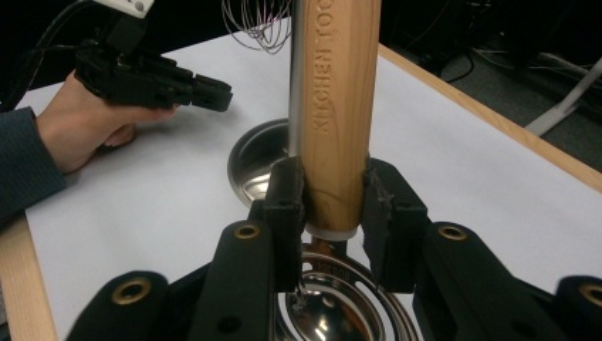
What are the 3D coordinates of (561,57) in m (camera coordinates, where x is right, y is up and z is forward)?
(1.394, 0.601, 1.636)

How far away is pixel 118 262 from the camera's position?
267 mm

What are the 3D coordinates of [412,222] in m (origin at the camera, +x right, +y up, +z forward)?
(0.027, -0.013, 0.075)

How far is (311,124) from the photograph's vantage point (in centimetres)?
9.3

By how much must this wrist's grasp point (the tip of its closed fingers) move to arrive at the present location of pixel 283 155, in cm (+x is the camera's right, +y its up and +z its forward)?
(-2.8, 2.3, 23.8)

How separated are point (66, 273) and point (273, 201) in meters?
0.27

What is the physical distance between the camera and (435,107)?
42.3 centimetres

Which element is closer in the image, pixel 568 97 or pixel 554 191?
pixel 554 191

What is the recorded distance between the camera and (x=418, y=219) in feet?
0.24

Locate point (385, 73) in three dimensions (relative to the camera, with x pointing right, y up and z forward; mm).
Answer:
(129, 147, 468)

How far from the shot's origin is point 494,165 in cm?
36.0

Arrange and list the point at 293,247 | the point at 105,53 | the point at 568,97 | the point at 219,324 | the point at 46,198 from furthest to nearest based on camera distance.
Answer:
1. the point at 568,97
2. the point at 46,198
3. the point at 105,53
4. the point at 293,247
5. the point at 219,324

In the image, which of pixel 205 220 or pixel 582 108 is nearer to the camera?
pixel 205 220

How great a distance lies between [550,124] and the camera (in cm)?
135.0

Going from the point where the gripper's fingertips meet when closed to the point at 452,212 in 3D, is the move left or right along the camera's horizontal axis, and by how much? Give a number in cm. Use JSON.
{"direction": "right", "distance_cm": 14.7}

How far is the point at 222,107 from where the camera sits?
0.33 meters

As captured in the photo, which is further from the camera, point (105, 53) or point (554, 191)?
point (554, 191)

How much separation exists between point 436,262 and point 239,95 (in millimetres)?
390

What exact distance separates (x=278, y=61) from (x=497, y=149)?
32.5cm

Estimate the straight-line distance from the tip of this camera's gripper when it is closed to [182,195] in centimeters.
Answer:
23.9

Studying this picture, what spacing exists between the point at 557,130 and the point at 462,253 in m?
1.73

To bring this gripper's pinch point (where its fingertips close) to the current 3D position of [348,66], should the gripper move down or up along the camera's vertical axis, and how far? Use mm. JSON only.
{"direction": "up", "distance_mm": 36}

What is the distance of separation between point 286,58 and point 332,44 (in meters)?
0.42

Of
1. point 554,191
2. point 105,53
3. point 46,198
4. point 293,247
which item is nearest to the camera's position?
point 293,247

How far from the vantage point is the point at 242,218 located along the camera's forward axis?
0.985 feet

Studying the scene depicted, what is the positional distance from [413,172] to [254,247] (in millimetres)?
313

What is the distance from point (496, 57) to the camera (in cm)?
172.5
